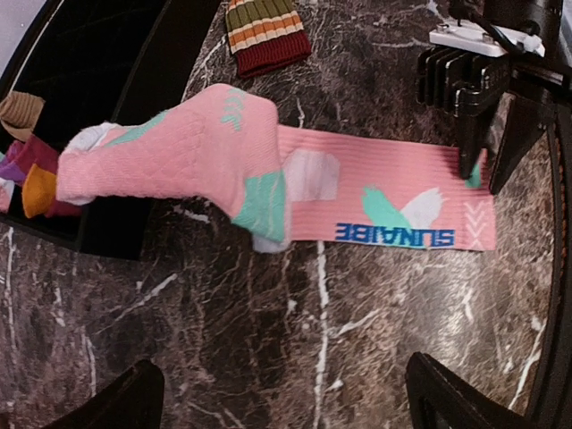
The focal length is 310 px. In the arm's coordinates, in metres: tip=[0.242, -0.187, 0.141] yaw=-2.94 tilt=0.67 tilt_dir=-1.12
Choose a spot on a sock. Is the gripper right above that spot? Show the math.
Sock: at (269, 40)
Going straight down, the gripper lands at: (319, 327)
Offset right in the picture ≈ -0.034 m
Offset up in the picture ≈ 0.264 m
Picture right, in the arm's axes = (cos(yaw), sin(yaw)) = (cos(-2.94), sin(-2.94)) = (-0.980, -0.200)
Picture up, in the arm's axes = (-sin(yaw), cos(yaw)) = (0.200, -0.980)
Move = offset right × picture right + offset up × picture up = -0.034 × (-0.980, -0.200) + 0.264 × (0.200, -0.980) = (0.086, -0.252) m
New position = tip + move = (0.242, -0.187) + (0.086, -0.252) = (0.328, -0.439) m
Distance to move = √(0.086² + (-0.252)²) = 0.266 m
Lined up (within 0.02 m)? 0.266 ≥ 0.02, so no
